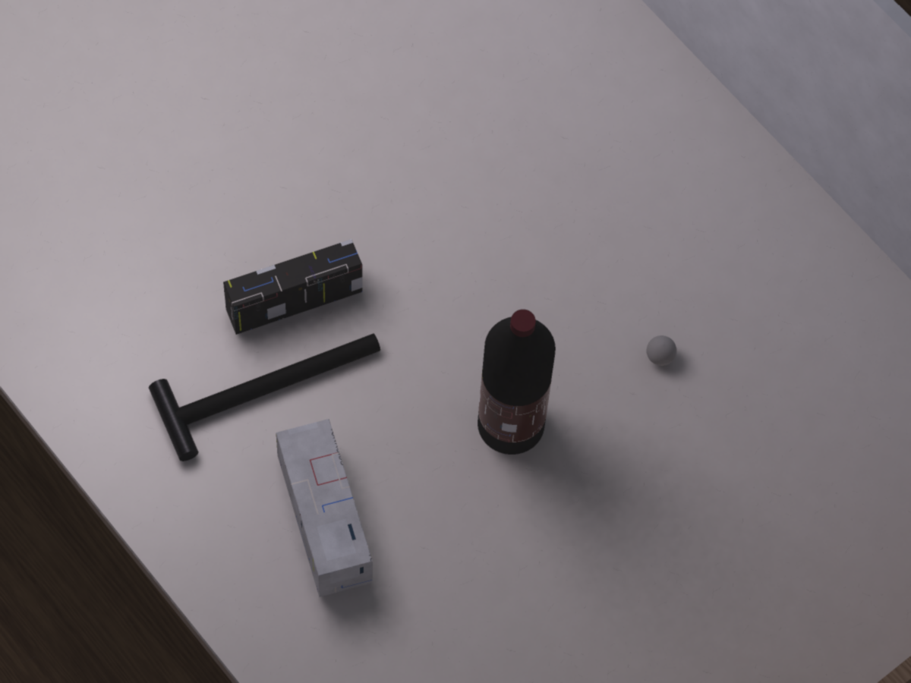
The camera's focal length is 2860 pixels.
[request] The box near 324,508 to the hammer near 247,391, how far in centimetres? Just the number.
[reply] 22
[request] Estimate how far from the lens the box near 324,508 is. Report lengths in centimetres. Just the number.
[reply] 359
[request] Looking at this photo, what's the depth of the bottle near 515,383 in centimetres? Just the number.
[reply] 351
[request] How far back from the lens is the point at 865,287 in centimetres? Just the number.
[reply] 383
[request] i need the depth for the hammer near 247,391
Report lengths in centimetres. Just the number.
[reply] 371
[request] Measure how far the point at 865,287 and the point at 553,183 are from each other. Report lengths in centimetres. Just the number.
[reply] 44
[request] What's the depth of the point at 553,183 in this frame in centimetres? Just the number.
[reply] 389
[request] What's the 3D distance the point at 514,425 to the bottle near 515,383 in centimetres? Just the number.
[reply] 13
